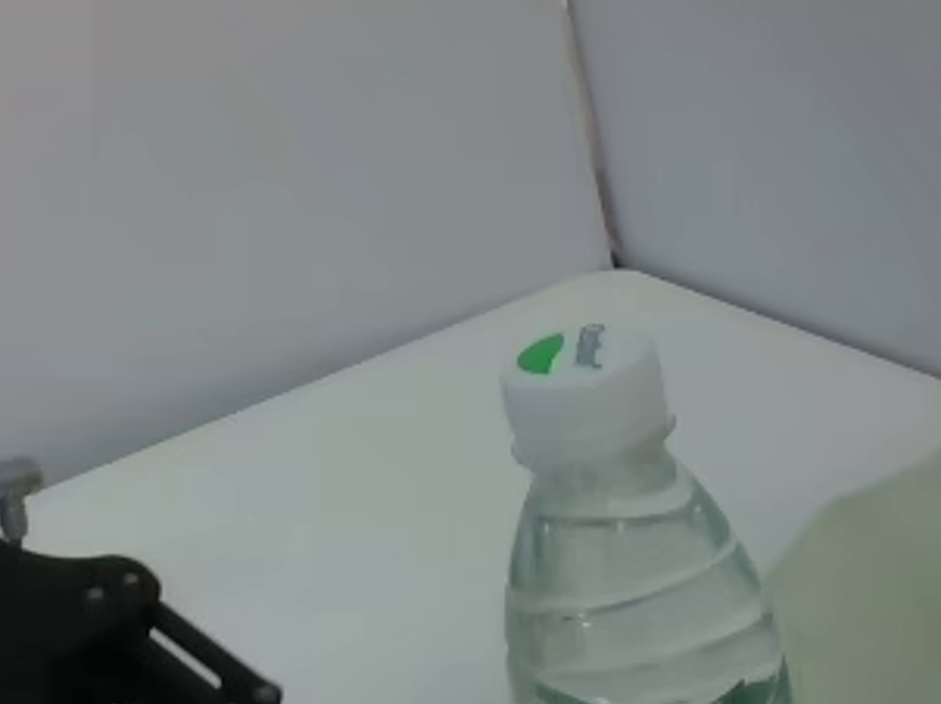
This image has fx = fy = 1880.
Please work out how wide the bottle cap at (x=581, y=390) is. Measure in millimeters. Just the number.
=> 31
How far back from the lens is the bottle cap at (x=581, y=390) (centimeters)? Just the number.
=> 36.4
